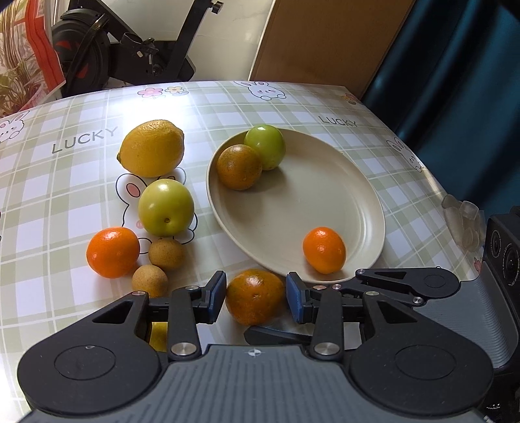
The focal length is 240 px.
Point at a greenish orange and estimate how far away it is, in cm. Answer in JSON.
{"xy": [254, 296], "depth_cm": 14.2}
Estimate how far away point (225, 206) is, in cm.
22.0
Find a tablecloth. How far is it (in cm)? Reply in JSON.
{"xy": [81, 169], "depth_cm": 20.6}
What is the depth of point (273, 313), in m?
0.147
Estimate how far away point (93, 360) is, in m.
0.047
